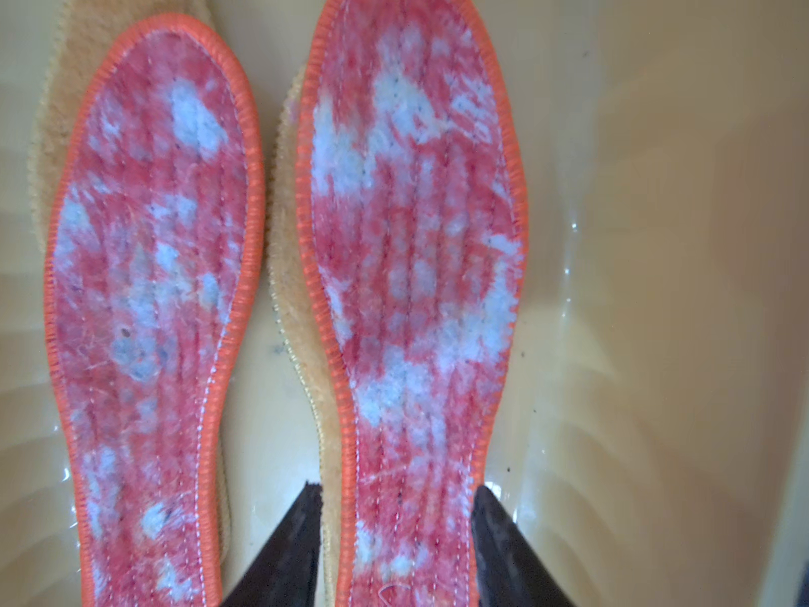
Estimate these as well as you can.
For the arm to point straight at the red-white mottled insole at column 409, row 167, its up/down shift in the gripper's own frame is 7.6 cm up.
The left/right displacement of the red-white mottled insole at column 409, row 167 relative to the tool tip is 0.4 cm right.
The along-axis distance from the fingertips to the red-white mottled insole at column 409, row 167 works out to 5.1 cm.
